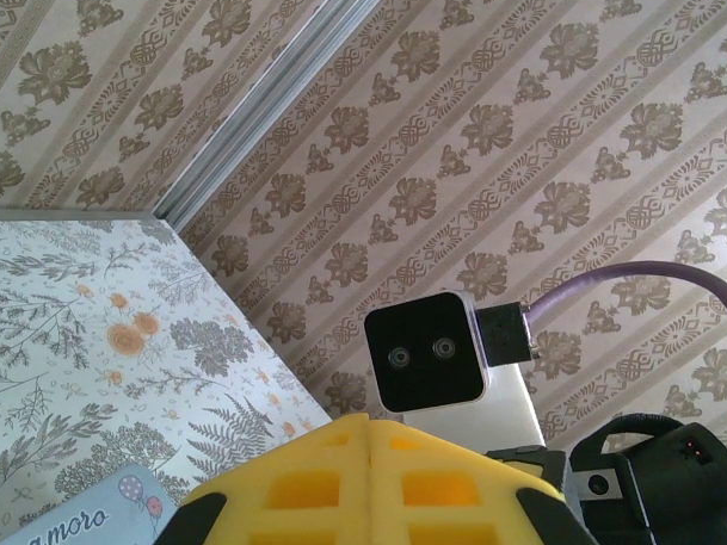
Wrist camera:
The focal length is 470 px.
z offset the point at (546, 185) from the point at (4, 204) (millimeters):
93
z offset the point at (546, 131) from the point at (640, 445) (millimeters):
377
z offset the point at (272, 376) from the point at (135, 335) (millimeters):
133
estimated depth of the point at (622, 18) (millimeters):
557
